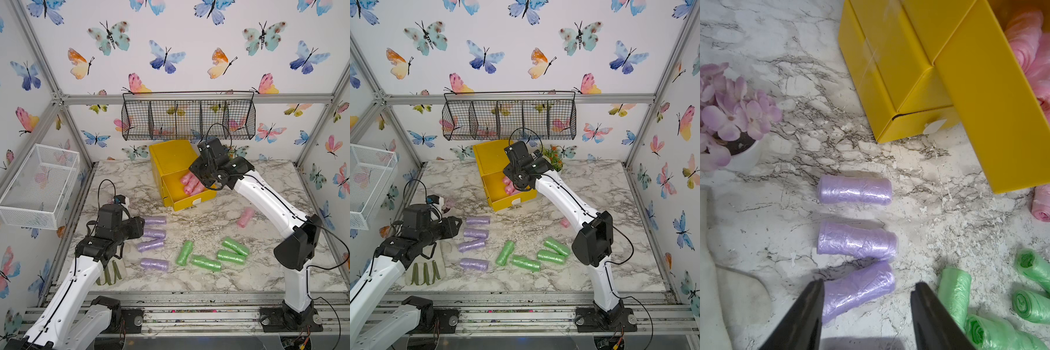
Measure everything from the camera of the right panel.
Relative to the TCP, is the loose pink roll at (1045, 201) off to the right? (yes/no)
yes
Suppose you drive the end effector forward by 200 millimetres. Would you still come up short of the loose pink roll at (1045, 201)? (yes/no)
yes
